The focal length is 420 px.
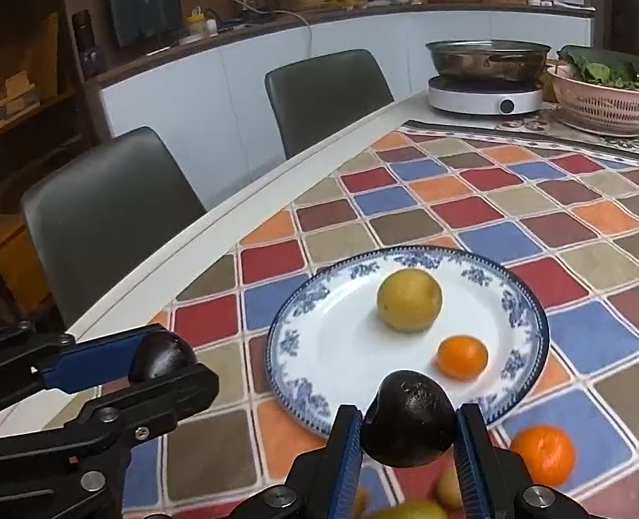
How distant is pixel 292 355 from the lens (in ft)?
1.060

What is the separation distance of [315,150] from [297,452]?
590 millimetres

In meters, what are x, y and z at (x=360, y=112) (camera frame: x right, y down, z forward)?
(0.094, -0.381, 1.052)

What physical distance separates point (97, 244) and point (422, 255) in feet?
2.335

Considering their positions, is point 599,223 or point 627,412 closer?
point 627,412

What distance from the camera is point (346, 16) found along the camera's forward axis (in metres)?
1.498

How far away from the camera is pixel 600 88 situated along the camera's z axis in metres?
0.565

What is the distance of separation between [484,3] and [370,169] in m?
1.611

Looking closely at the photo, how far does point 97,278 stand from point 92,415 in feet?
2.656

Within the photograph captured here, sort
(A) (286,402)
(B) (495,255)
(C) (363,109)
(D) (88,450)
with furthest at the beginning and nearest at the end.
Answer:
(C) (363,109) → (B) (495,255) → (A) (286,402) → (D) (88,450)

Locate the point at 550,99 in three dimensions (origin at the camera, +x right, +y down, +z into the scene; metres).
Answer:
(0.475, -0.361, 0.770)

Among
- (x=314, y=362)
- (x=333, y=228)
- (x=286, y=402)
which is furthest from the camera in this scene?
(x=333, y=228)

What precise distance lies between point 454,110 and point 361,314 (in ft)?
1.953

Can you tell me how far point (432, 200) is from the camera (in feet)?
1.679

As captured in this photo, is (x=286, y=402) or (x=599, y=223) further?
(x=599, y=223)

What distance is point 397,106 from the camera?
940 millimetres

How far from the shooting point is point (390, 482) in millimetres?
227

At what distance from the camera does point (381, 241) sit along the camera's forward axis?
1.483 ft

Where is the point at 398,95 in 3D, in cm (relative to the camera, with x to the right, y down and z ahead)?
(33.6, -77.1, 184.8)

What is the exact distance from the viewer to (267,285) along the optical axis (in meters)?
0.428

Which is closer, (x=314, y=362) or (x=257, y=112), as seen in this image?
(x=314, y=362)

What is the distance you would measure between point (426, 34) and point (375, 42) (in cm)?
37.3

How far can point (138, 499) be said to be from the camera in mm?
248
